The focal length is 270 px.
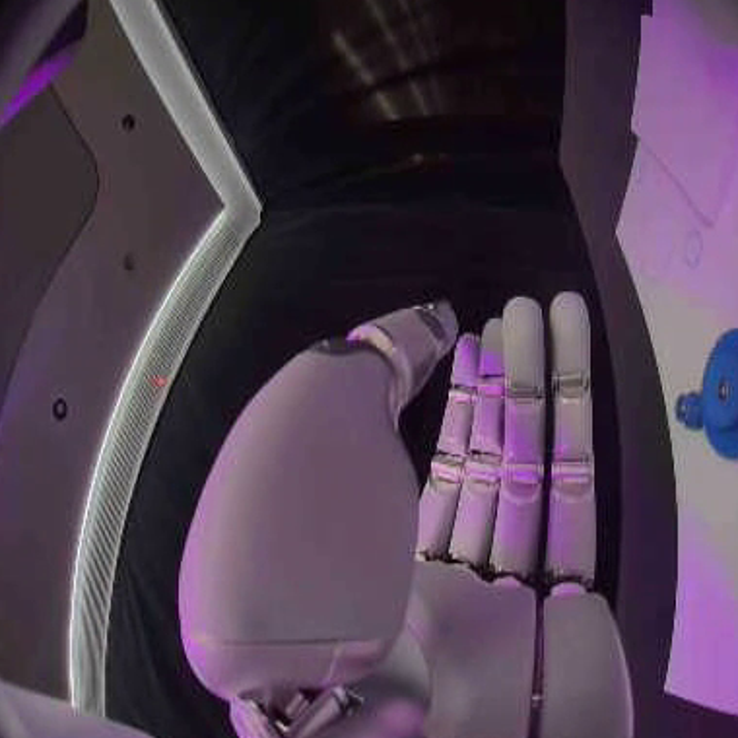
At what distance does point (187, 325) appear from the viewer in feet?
4.02

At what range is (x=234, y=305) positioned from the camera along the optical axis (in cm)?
116.4

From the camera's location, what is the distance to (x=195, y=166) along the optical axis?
108.5 centimetres

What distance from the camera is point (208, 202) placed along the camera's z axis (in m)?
1.22

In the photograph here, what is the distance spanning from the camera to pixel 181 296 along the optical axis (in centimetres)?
118.6

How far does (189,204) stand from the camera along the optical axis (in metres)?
1.13

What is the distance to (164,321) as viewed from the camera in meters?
1.14

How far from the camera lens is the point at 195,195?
1141 mm

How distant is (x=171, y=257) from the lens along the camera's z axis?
44.87 inches
